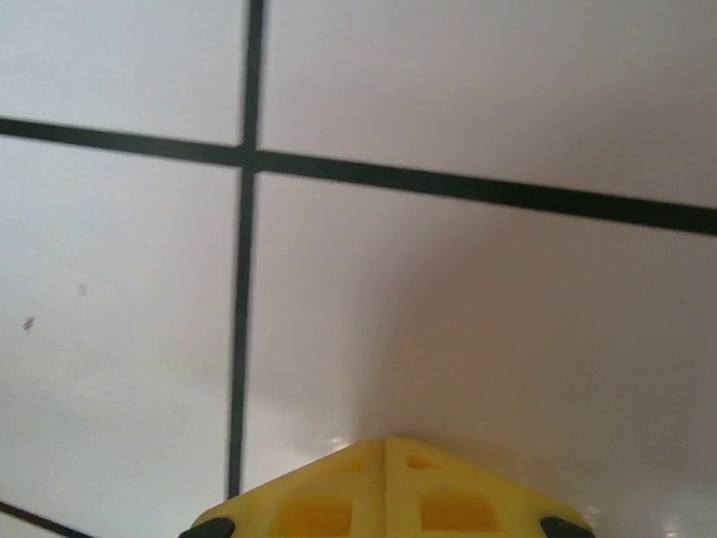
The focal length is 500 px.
- the depth at the white tiled worktop seen at column 500, row 291? (Unit: cm)
- 8.0 cm
- Which of these is closer to the viewer: pixel column 533, row 518 or pixel column 372, row 152?
- Pixel column 533, row 518
- dist the white tiled worktop seen at column 500, row 291 to pixel column 372, row 152? (Unit: cm)
- 3.1 cm
- pixel column 429, row 173 further than 4 cm from cam
- Yes
- So which is further, pixel column 434, row 324 or pixel column 139, row 464?
- Pixel column 139, row 464
- how far away is pixel column 661, row 48 from the camera in this shot
(Unit: cm)
- 6.7 cm
- Range to pixel column 283, row 385? (Unit: cm)
- 9.7 cm
